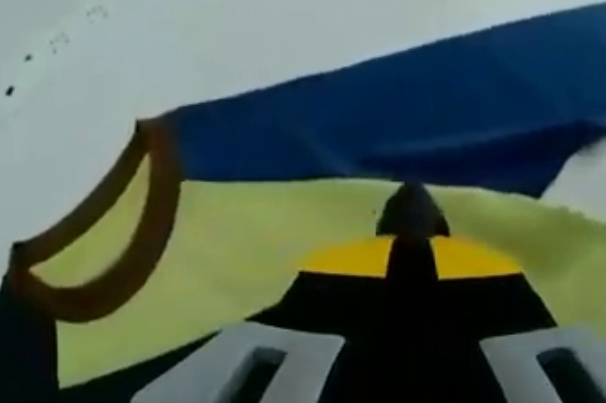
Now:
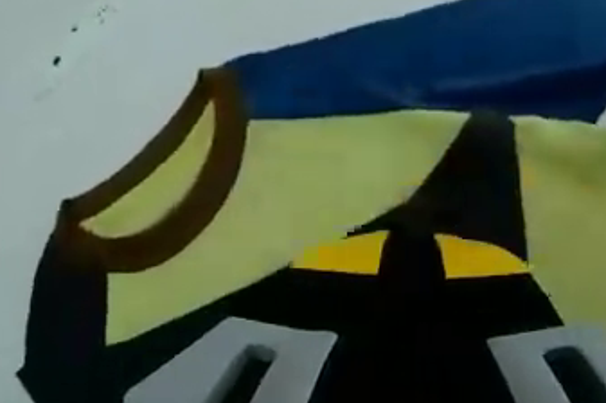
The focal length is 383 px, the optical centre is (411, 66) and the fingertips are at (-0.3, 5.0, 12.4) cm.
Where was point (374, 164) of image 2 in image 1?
[307, 231]
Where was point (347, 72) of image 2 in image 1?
[288, 130]
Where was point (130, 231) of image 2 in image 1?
[73, 283]
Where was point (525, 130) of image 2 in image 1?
[462, 202]
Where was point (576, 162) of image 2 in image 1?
[517, 238]
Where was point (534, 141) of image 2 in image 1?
[472, 214]
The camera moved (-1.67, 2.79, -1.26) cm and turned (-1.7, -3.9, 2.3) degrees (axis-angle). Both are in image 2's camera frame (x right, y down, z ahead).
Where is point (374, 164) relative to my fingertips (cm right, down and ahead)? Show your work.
Match in image 1: (307, 231)
Lens distortion: too large to triangulate
Depth by eye ≈ 17.7 cm
Right of the camera ≈ -1.8 cm
Down from the camera ≈ 4.7 cm
From the fingertips = (right, down, depth) - fingertips = (-1.8, 4.7, 17.7) - (-0.3, 5.0, 12.4) = (-1.5, -0.3, 5.3) cm
Between the fingers? no
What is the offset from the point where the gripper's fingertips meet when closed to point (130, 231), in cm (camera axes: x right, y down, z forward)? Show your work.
Match in image 1: (73, 283)
Lens distortion: too large to triangulate
Depth by eye ≈ 13.6 cm
Right of the camera ≈ -13.7 cm
Down from the camera ≈ 8.0 cm
From the fingertips = (right, down, depth) - fingertips = (-13.7, 8.0, 13.6) - (-0.3, 5.0, 12.4) = (-13.4, 3.0, 1.2) cm
Between the fingers? no
